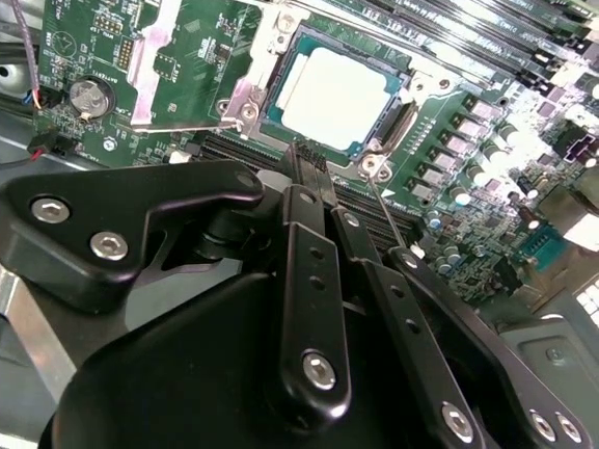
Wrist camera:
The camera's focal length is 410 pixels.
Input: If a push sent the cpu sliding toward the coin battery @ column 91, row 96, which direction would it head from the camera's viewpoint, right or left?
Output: Left.
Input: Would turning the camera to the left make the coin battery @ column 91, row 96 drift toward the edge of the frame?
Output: No.
